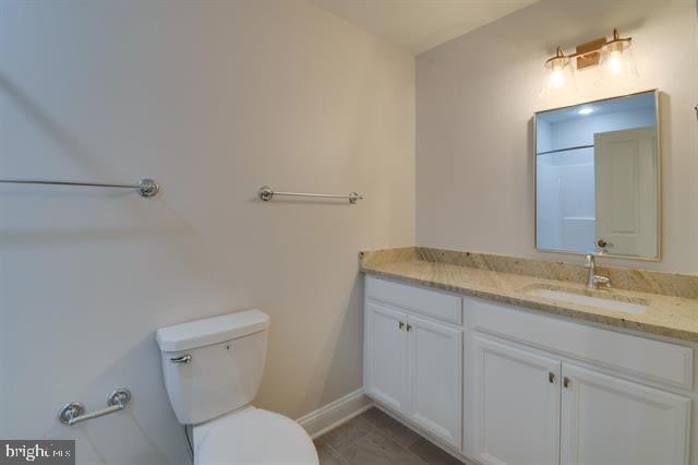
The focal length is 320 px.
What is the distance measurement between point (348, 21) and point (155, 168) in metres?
1.38

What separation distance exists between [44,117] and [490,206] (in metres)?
2.08

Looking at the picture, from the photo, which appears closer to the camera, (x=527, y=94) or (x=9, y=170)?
(x=9, y=170)

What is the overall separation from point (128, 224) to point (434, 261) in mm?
1755

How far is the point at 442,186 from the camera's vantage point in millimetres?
2195

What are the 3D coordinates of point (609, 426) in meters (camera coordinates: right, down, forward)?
(0.89, 0.67, 1.12)

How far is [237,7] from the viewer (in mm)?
1469

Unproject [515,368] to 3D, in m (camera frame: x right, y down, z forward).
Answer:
(0.69, 0.56, 1.34)

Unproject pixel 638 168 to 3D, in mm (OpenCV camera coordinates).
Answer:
(1302, -287, 1459)

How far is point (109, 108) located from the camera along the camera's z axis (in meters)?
1.18

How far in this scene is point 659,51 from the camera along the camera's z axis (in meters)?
1.39

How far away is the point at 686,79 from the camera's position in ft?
4.38

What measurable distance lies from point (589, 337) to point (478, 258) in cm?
88

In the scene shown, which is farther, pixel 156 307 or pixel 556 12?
pixel 556 12

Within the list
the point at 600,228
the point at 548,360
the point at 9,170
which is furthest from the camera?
the point at 600,228

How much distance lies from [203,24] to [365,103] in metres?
0.96

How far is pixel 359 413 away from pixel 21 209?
1.90 m

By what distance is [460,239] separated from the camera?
2107 mm

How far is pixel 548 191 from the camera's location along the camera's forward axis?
1.73 m

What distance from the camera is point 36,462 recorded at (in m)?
1.08

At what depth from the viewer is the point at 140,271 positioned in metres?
1.26

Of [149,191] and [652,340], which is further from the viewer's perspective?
[149,191]

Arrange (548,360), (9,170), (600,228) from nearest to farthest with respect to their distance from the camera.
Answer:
1. (9,170)
2. (548,360)
3. (600,228)
